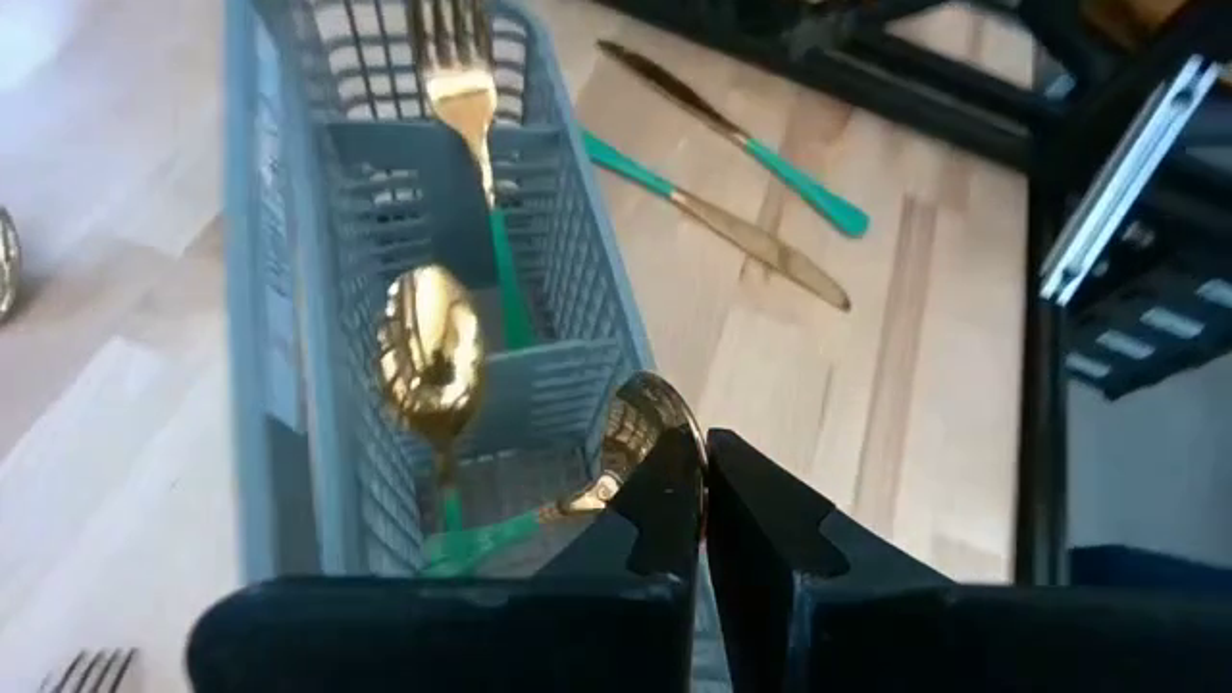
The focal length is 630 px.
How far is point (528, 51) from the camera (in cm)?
24.9
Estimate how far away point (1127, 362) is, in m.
0.564
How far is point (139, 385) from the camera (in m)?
0.285
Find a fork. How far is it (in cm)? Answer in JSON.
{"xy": [451, 37], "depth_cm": 20.9}
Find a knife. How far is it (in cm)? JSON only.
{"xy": [844, 214], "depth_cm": 40.3}
